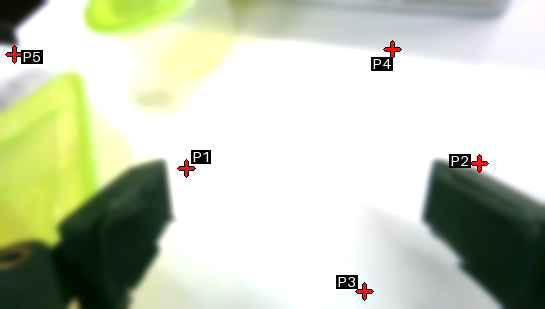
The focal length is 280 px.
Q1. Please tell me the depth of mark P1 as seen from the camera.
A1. approx. 17.7cm

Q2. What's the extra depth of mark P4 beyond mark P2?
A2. approx. 4.8cm

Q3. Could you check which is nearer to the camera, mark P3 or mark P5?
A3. mark P3

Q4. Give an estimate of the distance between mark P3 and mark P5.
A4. approx. 48.3cm

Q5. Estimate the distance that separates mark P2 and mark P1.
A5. approx. 15.7cm

